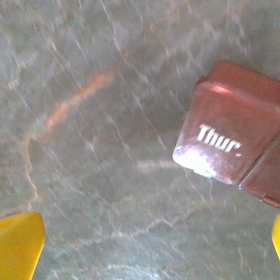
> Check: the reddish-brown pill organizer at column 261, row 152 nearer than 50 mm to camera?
No.
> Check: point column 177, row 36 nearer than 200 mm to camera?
Yes.
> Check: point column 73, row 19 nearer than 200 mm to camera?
Yes.
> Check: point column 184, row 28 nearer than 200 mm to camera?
Yes.
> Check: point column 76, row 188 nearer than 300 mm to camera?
Yes.
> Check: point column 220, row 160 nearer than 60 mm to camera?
No.
